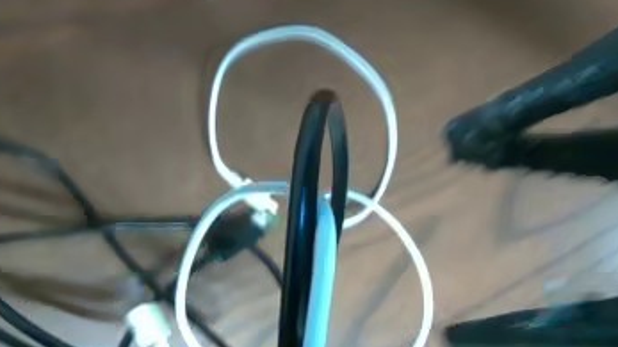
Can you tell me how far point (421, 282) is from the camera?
0.353 m

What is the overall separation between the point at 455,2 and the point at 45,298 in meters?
0.308

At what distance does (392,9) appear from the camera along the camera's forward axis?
0.373 meters

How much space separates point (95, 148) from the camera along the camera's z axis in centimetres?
29.2

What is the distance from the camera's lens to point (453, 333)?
0.126 m

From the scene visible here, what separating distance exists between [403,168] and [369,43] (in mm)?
80

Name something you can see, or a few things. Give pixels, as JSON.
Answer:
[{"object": "white strand", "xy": [319, 301]}]

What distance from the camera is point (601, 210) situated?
1.367ft

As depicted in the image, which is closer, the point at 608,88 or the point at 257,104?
the point at 608,88

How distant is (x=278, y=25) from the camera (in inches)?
13.41

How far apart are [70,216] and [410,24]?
0.237 m

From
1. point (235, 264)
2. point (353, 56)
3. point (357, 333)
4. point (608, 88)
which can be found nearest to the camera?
point (608, 88)

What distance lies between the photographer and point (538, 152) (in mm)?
173

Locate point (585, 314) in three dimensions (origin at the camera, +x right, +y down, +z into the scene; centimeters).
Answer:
(5.2, 2.7, 10.9)

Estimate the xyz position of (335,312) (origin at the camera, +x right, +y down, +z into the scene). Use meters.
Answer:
(0.015, 0.079, 0.329)

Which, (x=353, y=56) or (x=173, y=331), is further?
(x=353, y=56)

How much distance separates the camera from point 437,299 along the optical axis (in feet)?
1.167

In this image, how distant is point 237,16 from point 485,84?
172mm
